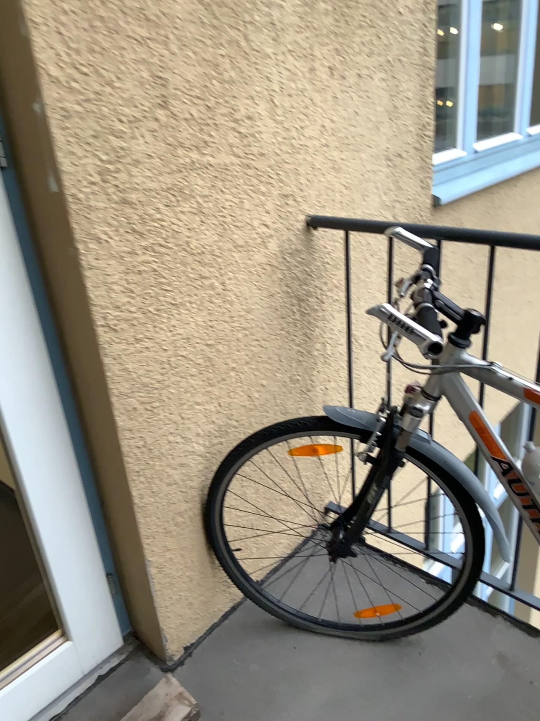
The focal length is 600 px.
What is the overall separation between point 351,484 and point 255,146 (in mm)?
1188

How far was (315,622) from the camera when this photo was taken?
1.62 meters

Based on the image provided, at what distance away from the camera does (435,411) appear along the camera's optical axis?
178 centimetres

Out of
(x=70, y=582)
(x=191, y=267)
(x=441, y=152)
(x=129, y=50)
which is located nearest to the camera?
(x=129, y=50)

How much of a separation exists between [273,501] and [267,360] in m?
0.45

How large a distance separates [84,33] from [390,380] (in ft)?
4.41

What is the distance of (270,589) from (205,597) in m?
0.21

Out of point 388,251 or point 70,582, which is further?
point 388,251

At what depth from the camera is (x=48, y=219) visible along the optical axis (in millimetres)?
1177

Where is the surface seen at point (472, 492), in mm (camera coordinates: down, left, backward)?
(313, -456, -1335)

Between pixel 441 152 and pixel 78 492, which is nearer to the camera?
pixel 78 492

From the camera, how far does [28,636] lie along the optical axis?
1712 mm

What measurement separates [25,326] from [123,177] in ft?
1.20

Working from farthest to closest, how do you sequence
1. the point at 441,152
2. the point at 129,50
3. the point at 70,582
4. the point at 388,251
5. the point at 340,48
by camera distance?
the point at 441,152, the point at 388,251, the point at 340,48, the point at 70,582, the point at 129,50

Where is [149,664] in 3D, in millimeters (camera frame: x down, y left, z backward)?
(836, 321, -1602)

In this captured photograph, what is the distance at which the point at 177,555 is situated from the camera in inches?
59.8

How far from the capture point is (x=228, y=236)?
142 cm

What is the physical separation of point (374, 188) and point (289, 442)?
807 mm

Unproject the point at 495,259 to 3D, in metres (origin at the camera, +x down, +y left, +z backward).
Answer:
(-0.39, -0.94, -2.47)

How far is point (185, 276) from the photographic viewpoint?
4.42ft

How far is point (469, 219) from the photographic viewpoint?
232 cm

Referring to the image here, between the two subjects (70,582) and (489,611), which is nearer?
(70,582)

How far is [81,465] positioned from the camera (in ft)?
4.72
